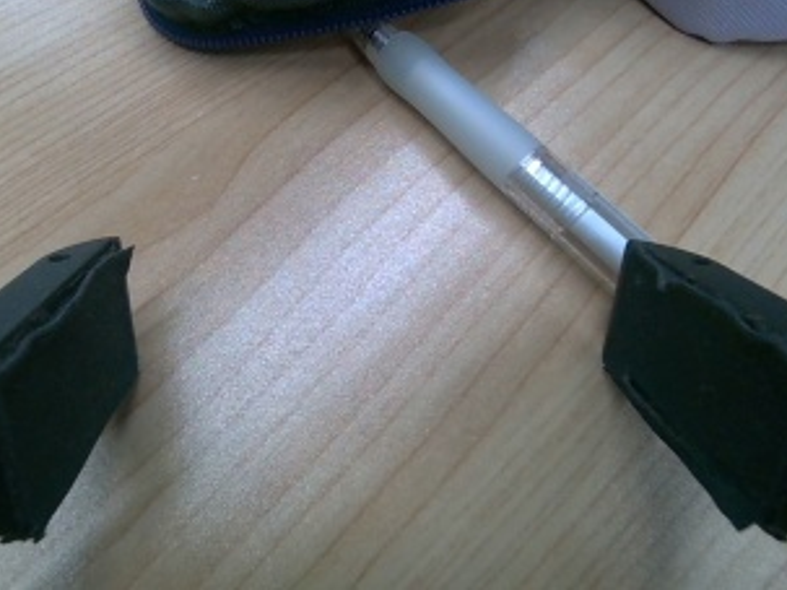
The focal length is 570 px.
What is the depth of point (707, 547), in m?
0.088
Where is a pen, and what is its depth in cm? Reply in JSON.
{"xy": [492, 136], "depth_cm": 10.9}
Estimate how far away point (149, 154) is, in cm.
11.8
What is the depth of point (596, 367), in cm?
10.0
